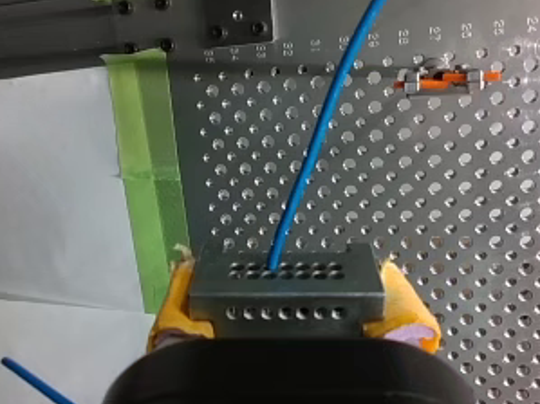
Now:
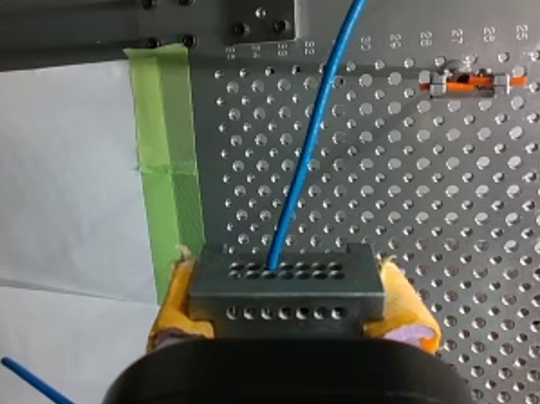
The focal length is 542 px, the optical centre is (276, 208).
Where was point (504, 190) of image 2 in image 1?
[487, 186]
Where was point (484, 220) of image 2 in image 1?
[468, 217]
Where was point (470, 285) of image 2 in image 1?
[456, 282]
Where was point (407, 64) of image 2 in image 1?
[386, 62]
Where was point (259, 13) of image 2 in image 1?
[236, 16]
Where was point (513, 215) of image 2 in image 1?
[497, 211]
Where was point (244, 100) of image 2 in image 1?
[225, 103]
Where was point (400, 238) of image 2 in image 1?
[385, 237]
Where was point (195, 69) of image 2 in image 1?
[174, 73]
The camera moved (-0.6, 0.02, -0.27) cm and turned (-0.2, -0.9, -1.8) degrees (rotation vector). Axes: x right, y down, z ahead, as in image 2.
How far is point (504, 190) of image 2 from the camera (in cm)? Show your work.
In image 1: (487, 186)
Lens distortion: small
With the camera's turn undone = (487, 186) rotated by (0.2, 0.9, 1.8) degrees = (498, 191)
Shift in x = 498 - 504 = -6 px, too small to triangulate
Depth by eye ~ 38.0 cm
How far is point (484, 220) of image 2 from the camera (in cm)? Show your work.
In image 1: (468, 217)
Lens distortion: small
With the camera's turn undone = (468, 217) rotated by (0.2, 0.9, 1.8) degrees = (477, 221)
Shift in x = 477 - 484 = -7 px, too small to triangulate
Depth by eye ~ 38.9 cm
